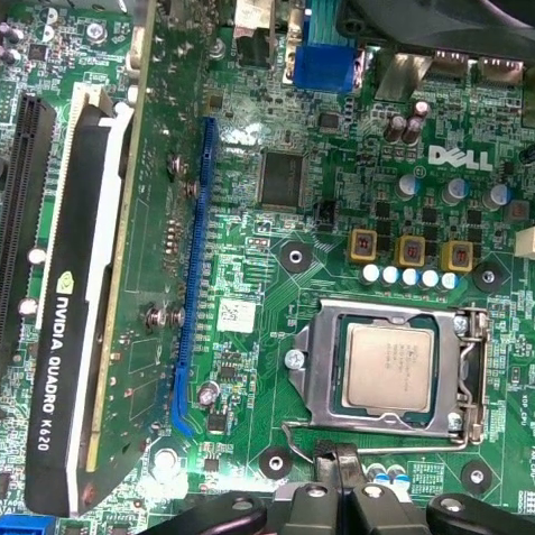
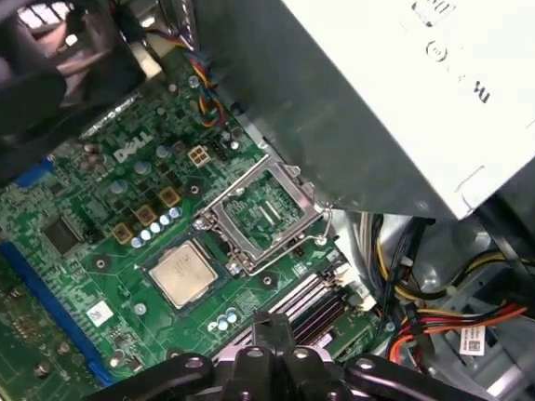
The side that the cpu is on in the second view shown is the left.
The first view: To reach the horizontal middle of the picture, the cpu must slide left.
